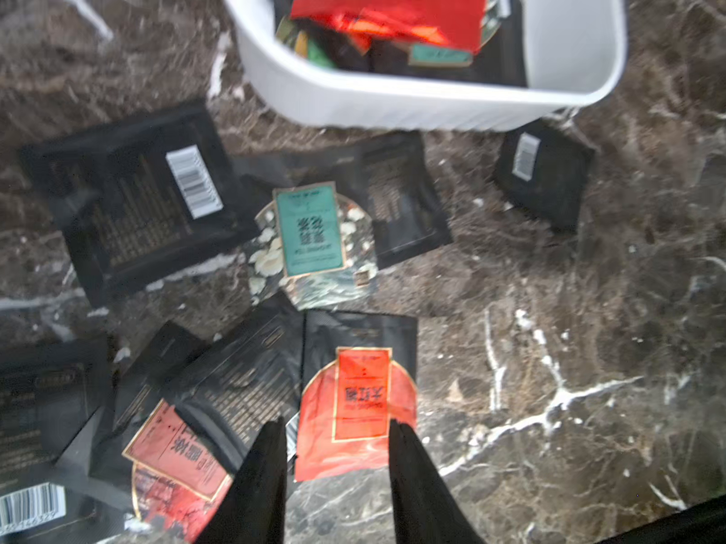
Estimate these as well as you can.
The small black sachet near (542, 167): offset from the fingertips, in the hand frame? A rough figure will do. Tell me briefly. Approximately 16 cm right, 4 cm up and 19 cm forward.
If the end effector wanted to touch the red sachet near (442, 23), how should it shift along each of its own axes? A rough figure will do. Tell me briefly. You'd move 5 cm right, 12 cm up and 13 cm forward.
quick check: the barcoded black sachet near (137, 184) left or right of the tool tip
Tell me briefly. Left for the barcoded black sachet near (137, 184).
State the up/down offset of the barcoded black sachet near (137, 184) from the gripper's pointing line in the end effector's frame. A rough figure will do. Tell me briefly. 5 cm up in the tool frame.
